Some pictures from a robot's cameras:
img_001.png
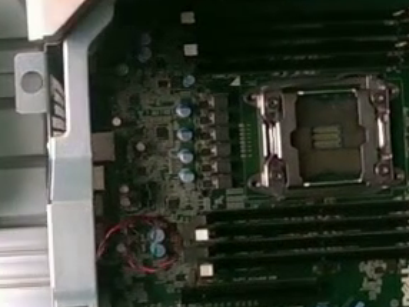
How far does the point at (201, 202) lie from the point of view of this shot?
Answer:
0.368 m.
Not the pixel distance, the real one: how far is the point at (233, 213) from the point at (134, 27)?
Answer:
0.135 m.
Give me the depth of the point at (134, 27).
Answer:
0.358 m.
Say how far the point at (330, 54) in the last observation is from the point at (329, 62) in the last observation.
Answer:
0.005 m.
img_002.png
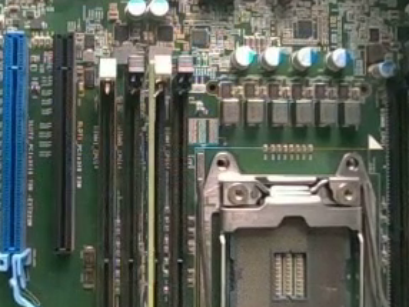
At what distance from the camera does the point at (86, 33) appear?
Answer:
0.236 m.
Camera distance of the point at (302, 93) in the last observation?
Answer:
0.251 m.
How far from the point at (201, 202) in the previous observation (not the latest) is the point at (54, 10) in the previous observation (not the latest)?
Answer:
0.190 m.
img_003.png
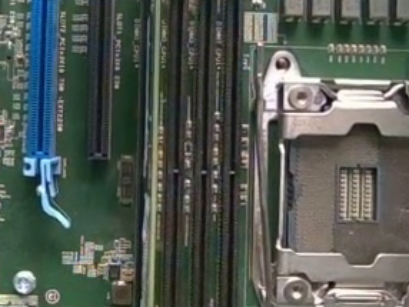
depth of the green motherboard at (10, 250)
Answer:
0.202 m.
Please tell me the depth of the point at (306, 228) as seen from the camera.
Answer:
0.216 m.
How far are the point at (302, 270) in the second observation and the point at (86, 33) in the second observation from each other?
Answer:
0.137 m.
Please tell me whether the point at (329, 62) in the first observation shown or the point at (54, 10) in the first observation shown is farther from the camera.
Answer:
The point at (329, 62) in the first observation shown.
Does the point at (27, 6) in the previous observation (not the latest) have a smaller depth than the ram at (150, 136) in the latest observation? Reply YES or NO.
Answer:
NO.
